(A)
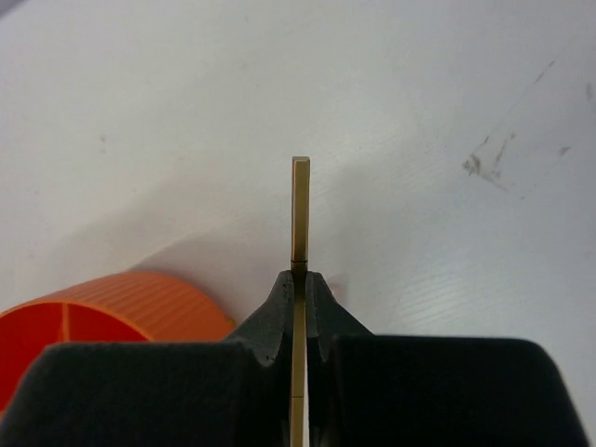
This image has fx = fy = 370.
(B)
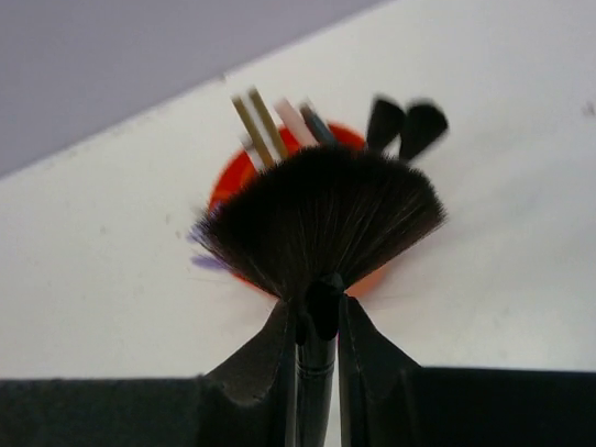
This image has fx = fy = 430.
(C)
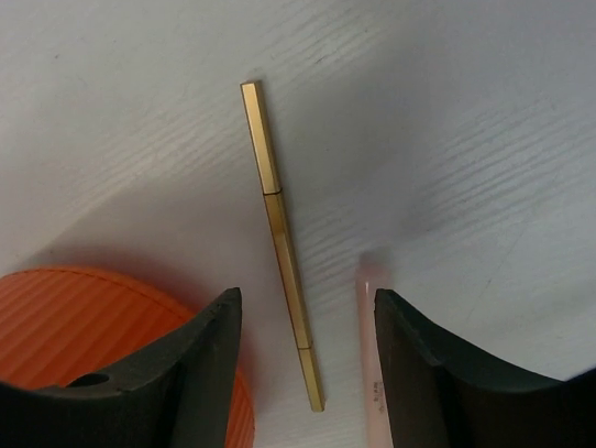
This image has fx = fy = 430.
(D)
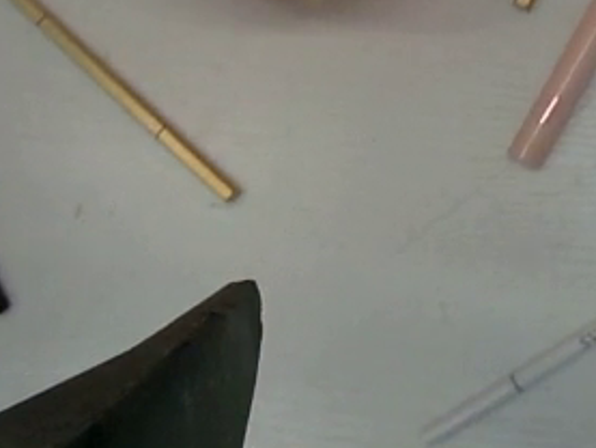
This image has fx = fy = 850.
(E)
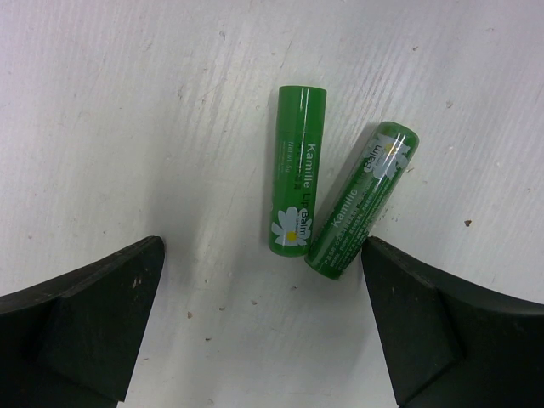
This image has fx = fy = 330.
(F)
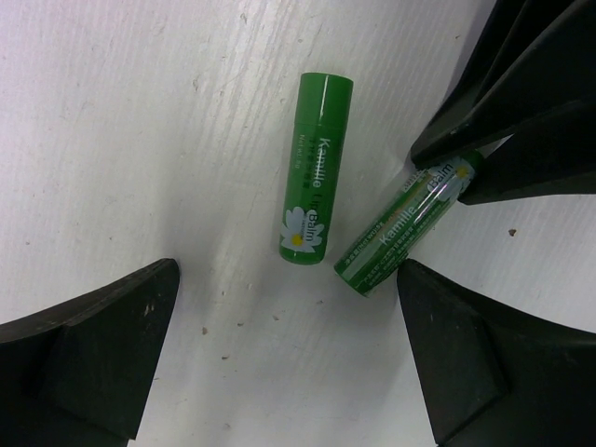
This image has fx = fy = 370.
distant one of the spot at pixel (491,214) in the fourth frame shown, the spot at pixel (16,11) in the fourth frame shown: The spot at pixel (16,11) in the fourth frame shown.
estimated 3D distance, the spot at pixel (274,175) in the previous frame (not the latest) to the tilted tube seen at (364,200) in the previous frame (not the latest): 4 cm.
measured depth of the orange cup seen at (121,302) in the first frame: 20 cm.
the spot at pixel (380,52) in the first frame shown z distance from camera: 25 cm.
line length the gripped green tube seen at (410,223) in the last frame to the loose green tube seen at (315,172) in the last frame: 4 cm.
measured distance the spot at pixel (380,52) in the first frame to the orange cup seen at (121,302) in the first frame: 23 cm.
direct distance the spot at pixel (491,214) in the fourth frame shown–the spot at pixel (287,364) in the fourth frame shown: 10 cm.
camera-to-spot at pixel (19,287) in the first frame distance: 30 cm.
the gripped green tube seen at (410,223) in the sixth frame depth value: 13 cm.
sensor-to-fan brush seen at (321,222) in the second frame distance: 12 cm.
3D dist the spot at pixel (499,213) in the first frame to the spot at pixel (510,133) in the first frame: 5 cm.
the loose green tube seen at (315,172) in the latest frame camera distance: 13 cm.
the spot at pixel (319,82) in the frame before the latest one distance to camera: 14 cm.
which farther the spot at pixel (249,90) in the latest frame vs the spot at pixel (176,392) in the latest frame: The spot at pixel (176,392) in the latest frame.
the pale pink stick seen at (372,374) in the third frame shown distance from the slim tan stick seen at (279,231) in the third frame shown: 8 cm.
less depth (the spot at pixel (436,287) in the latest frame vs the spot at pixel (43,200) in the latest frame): The spot at pixel (436,287) in the latest frame.
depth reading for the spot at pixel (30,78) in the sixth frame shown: 13 cm.
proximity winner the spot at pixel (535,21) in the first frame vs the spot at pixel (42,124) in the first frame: The spot at pixel (535,21) in the first frame.
